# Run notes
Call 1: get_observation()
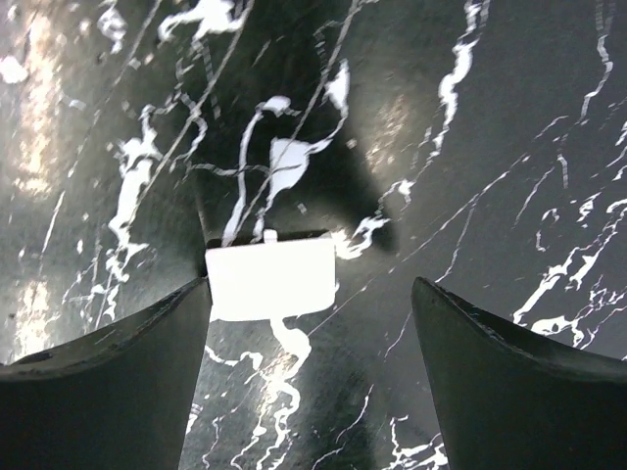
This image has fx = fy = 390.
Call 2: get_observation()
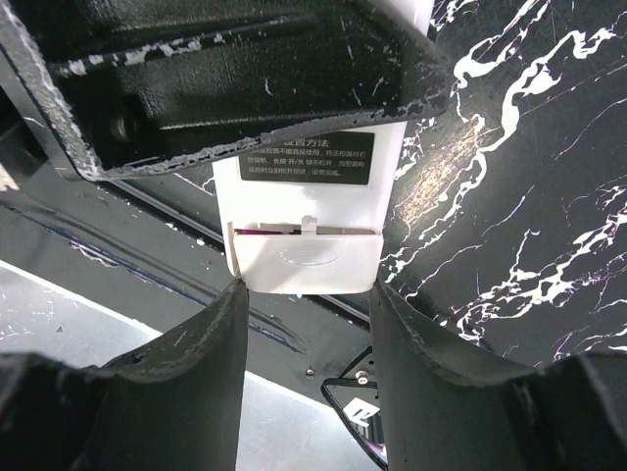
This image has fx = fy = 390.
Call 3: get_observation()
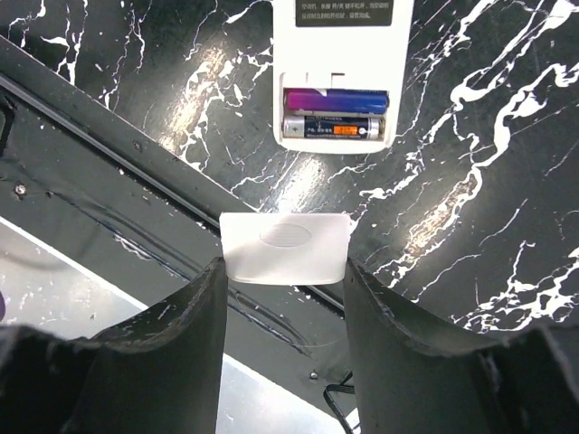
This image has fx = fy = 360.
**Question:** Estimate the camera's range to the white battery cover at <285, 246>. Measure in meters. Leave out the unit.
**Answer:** 0.139

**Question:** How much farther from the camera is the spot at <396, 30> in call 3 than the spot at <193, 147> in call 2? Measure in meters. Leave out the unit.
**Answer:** 0.054

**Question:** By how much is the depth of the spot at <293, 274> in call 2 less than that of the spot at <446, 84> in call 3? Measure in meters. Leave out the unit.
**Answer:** 0.131

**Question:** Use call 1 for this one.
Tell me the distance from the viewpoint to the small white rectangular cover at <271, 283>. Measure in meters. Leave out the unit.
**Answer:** 0.153

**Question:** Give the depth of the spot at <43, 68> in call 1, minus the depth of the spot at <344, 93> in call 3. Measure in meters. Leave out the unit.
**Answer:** -0.042

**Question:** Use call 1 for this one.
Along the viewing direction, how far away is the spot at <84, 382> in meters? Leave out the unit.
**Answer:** 0.067

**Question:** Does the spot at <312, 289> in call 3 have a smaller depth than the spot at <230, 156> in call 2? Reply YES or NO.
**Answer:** NO

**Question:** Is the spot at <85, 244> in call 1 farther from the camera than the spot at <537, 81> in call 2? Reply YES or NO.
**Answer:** NO

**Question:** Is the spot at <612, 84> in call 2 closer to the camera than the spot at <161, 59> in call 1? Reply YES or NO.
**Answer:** NO

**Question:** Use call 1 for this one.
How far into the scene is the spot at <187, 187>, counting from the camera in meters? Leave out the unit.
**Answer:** 0.129

